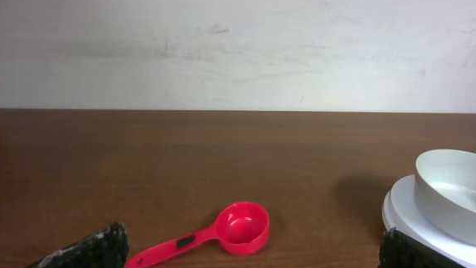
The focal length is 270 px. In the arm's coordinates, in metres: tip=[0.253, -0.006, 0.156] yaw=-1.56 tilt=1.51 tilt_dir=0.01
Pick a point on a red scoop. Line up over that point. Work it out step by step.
Red scoop: at (240, 226)
Where the gripper would land: below the image
Error right in the image ≈ -0.018 m
Error up in the image ≈ 0.164 m
Image right, in the arm's axes = (cos(yaw), sin(yaw)) = (cos(-1.56), sin(-1.56)) = (0.011, -1.000)
Image up, in the arm's axes = (-sin(yaw), cos(yaw)) = (1.000, 0.011)
Move = error right × image right + error up × image up = -0.018 × (0.011, -1.000) + 0.164 × (1.000, 0.011) = (0.164, 0.020) m
Target = tip + move = (0.253, -0.006) + (0.164, 0.020) = (0.417, 0.014) m
Distance to move = √(0.164² + 0.020²) = 0.165 m
Lined up already (within 0.02 m)? 0.165 ≥ 0.02, so no
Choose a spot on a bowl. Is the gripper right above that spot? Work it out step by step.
Bowl: at (470, 186)
Where the gripper would land: below the image
Error right in the image ≈ 0.256 m
Error up in the image ≈ 0.189 m
Image right, in the arm's axes = (cos(yaw), sin(yaw)) = (cos(-1.56), sin(-1.56)) = (0.011, -1.000)
Image up, in the arm's axes = (-sin(yaw), cos(yaw)) = (1.000, 0.011)
Move = error right × image right + error up × image up = 0.256 × (0.011, -1.000) + 0.189 × (1.000, 0.011) = (0.192, -0.254) m
Target = tip + move = (0.253, -0.006) + (0.192, -0.254) = (0.445, -0.260) m
Distance to move = √(0.192² + (-0.254)²) = 0.318 m
Lined up (within 0.02 m)? 0.318 ≥ 0.02, so no
